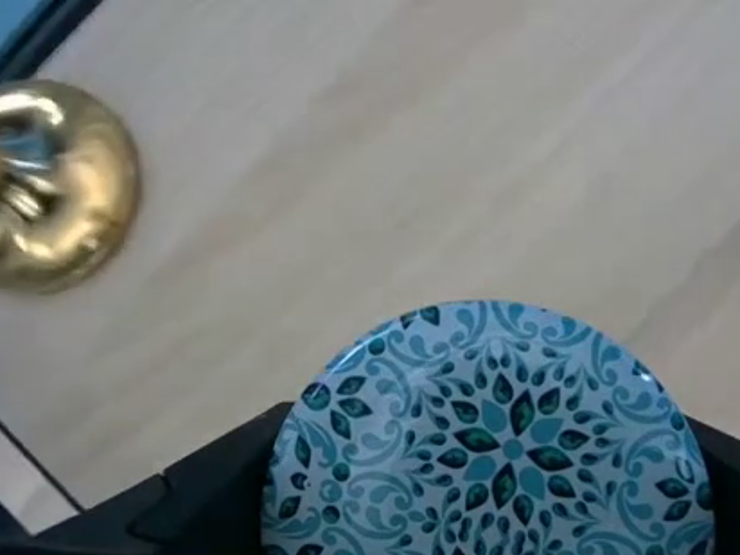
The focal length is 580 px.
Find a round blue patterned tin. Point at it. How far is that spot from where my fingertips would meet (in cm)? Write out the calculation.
Where the fingertips would meet: at (470, 430), depth ≈ 11.0 cm
Round blue patterned tin: at (487, 471), depth ≈ 7.9 cm
Ahead = object depth - fingertip depth = 7.9 - 11.0 = -3.1 cm
Right of the fingertips ≈ 0.0 cm
Down from the fingertips ≈ 0.0 cm
Straight-line distance = √(ahead² + right² + down²) = √((-3.1)² + 0.0² + 0.0²) = 3.1 cm
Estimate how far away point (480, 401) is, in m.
0.080
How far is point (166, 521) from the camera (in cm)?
6.3
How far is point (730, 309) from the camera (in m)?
0.304
